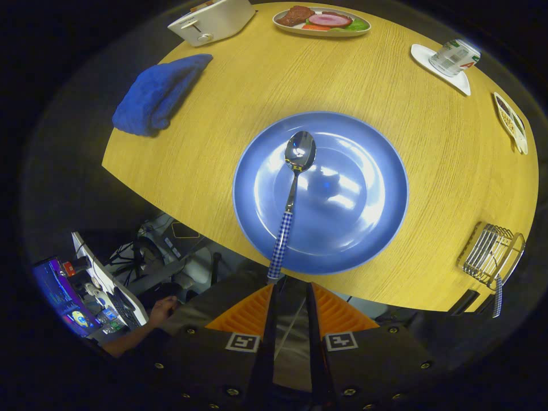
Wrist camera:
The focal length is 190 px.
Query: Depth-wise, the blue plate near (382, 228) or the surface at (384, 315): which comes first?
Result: The blue plate near (382, 228).
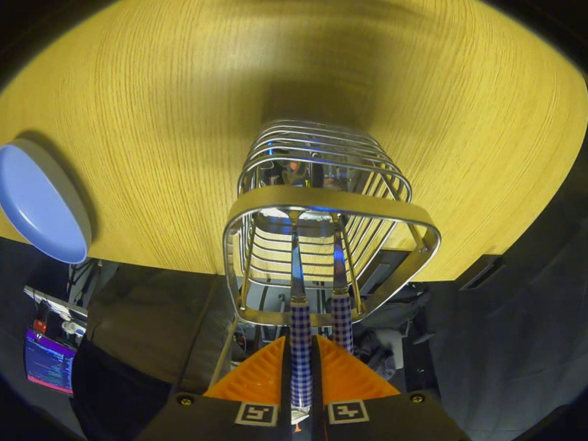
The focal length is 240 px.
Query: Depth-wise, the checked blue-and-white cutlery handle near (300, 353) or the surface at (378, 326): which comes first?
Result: The checked blue-and-white cutlery handle near (300, 353).
